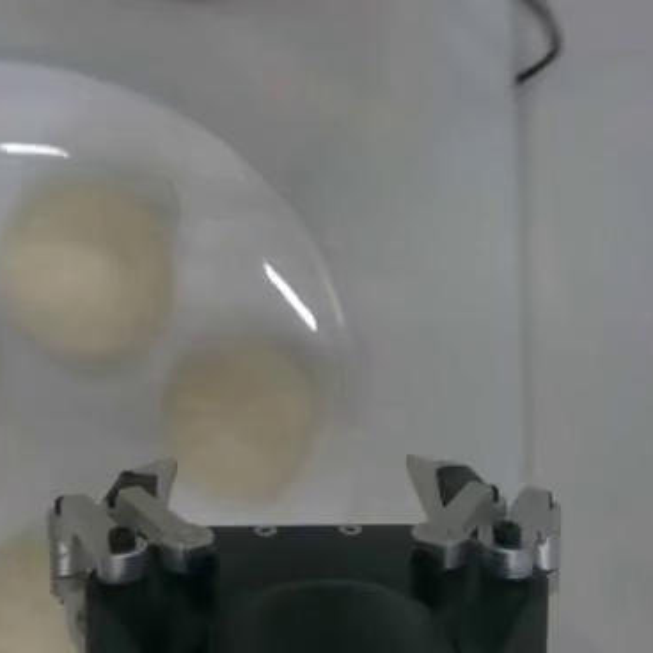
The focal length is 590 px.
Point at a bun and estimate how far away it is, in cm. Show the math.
Pixel: (235, 416)
Edge pixels: (242, 338), (242, 503)
Size in the image = 503 − 338 = 165 px
Actual size ≈ 8.7 cm
Depth = focal length × actual size ÷ size in the image = 590 × 8.7 ÷ 165 = 31.1 cm
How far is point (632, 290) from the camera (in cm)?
38.2
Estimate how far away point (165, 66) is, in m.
0.313
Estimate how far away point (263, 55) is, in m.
0.344
